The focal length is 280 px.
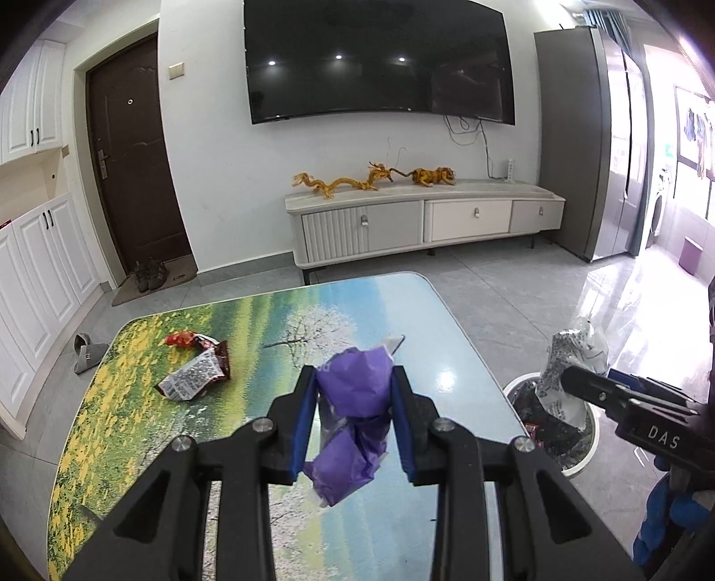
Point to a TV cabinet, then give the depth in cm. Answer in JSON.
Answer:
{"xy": [424, 218], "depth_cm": 128.2}

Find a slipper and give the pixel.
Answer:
(87,352)

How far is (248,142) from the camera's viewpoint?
44.28 inches

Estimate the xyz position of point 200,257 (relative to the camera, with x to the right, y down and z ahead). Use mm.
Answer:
(-885, -254, 1395)

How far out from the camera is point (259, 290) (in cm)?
136.9

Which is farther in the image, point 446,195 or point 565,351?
point 446,195

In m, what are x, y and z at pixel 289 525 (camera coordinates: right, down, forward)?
(-0.051, 0.179, 0.161)

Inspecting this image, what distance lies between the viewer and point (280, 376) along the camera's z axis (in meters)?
0.298

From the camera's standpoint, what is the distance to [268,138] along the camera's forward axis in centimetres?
113.9

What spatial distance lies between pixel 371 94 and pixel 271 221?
85.6cm

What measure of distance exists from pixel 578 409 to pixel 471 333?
35.54 inches

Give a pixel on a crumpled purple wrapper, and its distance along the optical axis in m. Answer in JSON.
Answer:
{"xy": [352, 393], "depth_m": 0.097}

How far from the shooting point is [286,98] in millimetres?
990

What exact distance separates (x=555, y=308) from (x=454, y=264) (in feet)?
1.980

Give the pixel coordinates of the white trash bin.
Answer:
(589, 424)

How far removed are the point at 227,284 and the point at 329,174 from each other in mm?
834

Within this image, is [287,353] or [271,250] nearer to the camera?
[287,353]

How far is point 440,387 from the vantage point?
26.9cm

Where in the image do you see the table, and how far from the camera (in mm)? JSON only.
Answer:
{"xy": [250, 321], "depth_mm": 386}

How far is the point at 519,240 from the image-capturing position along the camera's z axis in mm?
1685

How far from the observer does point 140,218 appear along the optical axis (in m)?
1.611

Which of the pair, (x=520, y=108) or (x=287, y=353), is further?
(x=520, y=108)
